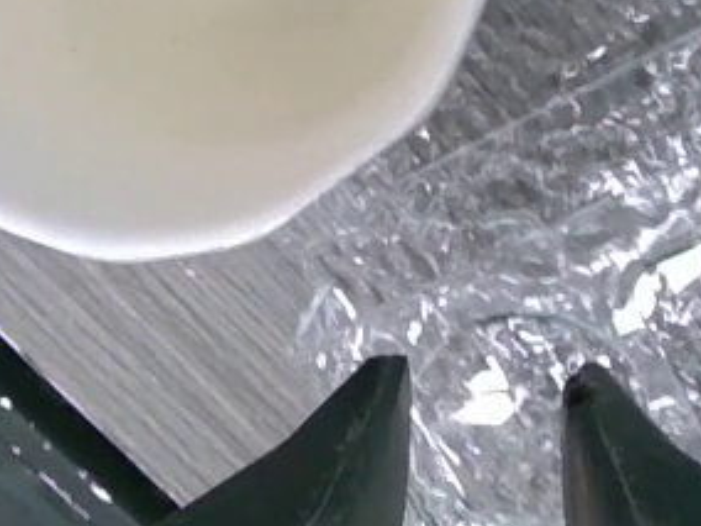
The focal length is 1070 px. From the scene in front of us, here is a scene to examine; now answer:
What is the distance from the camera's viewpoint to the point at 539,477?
0.261 m

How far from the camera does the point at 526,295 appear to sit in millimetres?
244

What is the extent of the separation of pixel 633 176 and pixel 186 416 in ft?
0.404

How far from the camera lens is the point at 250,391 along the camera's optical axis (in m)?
0.265

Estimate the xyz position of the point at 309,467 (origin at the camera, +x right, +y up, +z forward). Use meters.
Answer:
(-0.003, -0.019, 0.101)

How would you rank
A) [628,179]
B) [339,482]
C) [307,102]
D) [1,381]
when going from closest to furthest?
[339,482], [307,102], [628,179], [1,381]

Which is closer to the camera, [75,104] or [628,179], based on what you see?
[75,104]

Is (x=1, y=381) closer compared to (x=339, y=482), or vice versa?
(x=339, y=482)

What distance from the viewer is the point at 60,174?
0.129 metres

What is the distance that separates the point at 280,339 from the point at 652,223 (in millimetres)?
92

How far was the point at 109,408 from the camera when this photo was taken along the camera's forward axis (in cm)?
27.3

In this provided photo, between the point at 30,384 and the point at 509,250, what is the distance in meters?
0.123

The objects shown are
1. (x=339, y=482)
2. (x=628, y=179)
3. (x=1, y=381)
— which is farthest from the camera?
(x=1, y=381)

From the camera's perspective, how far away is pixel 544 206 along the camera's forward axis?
0.236 meters

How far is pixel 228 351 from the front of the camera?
0.262 metres

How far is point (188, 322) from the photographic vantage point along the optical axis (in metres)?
0.261

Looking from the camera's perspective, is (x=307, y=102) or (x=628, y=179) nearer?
(x=307, y=102)

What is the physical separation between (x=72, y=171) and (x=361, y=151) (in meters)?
0.034

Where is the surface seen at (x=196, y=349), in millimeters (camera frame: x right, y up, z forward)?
(-36, -21, 263)

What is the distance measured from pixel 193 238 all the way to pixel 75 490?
17.4cm

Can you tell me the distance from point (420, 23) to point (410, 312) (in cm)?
14.1

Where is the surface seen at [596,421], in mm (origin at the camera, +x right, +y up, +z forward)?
(26, -17, 111)

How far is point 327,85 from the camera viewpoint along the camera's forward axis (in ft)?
0.406
